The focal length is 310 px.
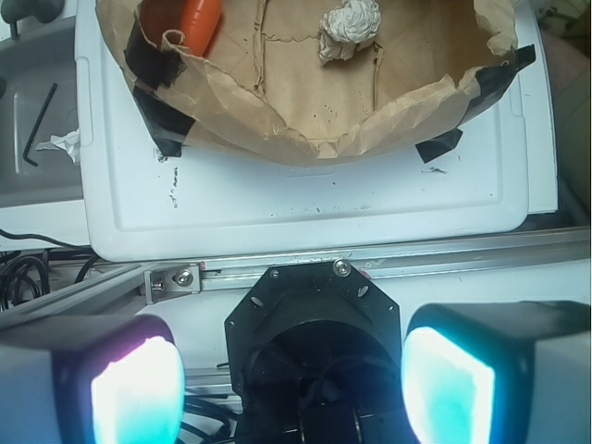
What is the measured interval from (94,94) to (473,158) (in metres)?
0.358

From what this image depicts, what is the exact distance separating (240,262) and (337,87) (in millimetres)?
175

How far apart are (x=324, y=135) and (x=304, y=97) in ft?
0.126

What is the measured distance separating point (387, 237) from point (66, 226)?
0.302 m

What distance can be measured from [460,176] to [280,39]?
0.659 ft

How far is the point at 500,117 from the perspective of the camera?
0.264 metres

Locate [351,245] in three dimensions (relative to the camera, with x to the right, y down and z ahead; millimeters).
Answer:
(62, 17, 266)

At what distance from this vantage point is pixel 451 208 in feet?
0.860

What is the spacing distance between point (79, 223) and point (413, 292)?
0.316 metres

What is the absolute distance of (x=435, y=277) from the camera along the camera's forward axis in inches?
10.24

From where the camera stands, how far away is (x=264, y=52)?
0.872 ft

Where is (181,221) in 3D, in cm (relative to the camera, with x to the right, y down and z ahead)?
(-9.0, -0.4, 27.6)

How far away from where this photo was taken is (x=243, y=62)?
26.4 centimetres

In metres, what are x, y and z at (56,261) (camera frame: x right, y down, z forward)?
(-0.218, 0.034, 0.283)

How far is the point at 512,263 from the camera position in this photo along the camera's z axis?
25.6cm

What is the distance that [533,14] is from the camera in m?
0.265

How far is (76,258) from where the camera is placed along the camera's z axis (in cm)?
28.2

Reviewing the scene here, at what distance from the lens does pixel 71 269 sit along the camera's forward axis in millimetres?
282
